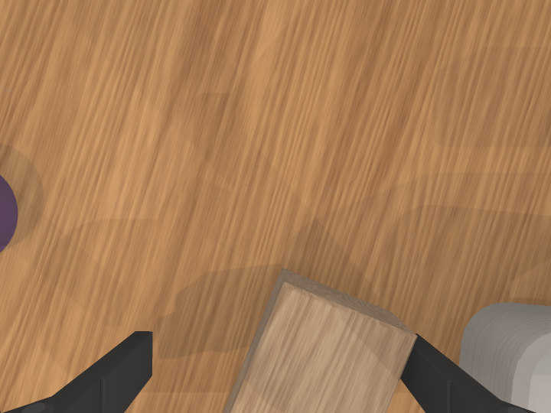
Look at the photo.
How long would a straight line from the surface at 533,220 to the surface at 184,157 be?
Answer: approx 17.2 cm
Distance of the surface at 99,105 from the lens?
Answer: Estimated at 14.6 cm.
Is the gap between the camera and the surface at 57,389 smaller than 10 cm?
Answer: no
